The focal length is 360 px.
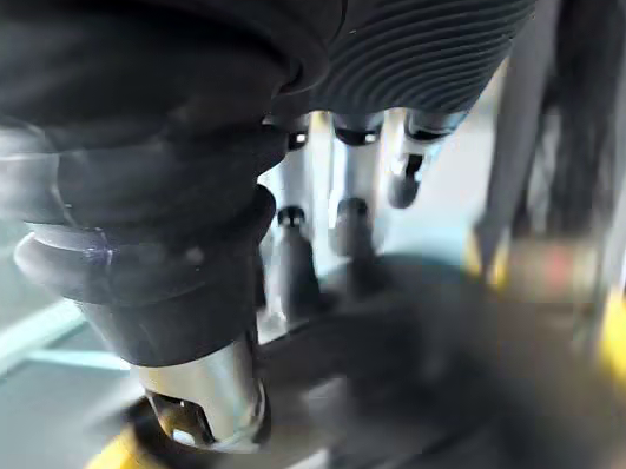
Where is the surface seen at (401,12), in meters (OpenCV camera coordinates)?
(0.016, -0.041, 0.070)

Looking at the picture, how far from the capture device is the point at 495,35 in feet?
0.272

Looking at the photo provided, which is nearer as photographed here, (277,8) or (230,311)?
(277,8)

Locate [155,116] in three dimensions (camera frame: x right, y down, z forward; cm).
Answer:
(-2.1, -1.6, 4.8)

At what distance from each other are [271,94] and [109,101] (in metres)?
0.029

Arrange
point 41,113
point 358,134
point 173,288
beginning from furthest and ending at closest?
point 358,134, point 173,288, point 41,113

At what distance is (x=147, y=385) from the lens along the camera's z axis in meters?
0.078

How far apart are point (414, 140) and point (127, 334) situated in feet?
0.390

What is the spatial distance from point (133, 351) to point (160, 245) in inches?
1.01

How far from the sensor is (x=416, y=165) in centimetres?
15.4

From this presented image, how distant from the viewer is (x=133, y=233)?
59mm

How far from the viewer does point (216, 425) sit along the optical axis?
0.284 feet

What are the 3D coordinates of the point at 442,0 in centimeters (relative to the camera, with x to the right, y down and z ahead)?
(2.4, -4.3, 7.0)

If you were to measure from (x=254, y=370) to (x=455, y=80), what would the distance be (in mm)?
91

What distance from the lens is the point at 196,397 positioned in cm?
8.1

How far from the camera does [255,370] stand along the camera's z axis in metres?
0.094

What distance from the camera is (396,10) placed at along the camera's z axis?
7.0 centimetres

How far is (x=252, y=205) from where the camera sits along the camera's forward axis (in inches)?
2.86

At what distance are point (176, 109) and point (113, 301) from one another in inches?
1.40

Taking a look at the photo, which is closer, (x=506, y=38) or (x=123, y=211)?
(x=123, y=211)

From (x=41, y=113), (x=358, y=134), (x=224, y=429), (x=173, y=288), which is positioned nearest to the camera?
(x=41, y=113)

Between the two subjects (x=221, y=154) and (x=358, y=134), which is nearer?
(x=221, y=154)
